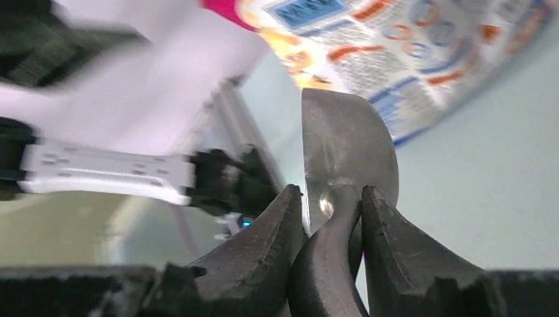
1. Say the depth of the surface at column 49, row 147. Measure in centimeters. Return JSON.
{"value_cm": 56.7}
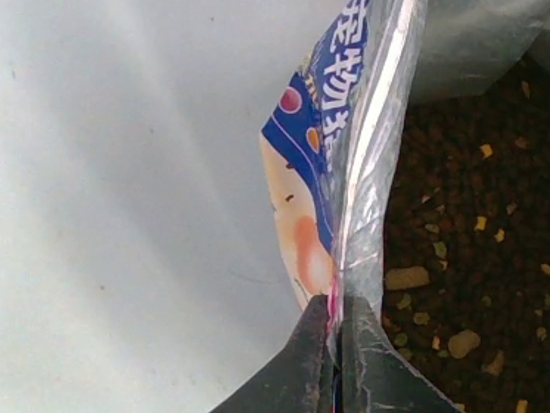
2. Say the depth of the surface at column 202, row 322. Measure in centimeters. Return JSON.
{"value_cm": 44.5}
